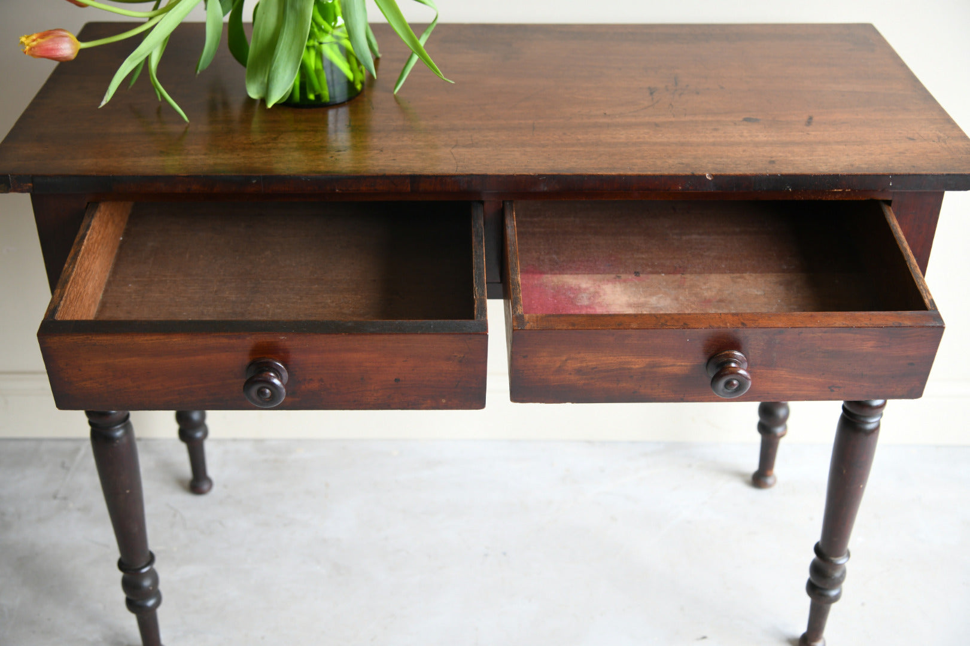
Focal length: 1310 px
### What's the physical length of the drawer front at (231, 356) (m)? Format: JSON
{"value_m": 0.41}

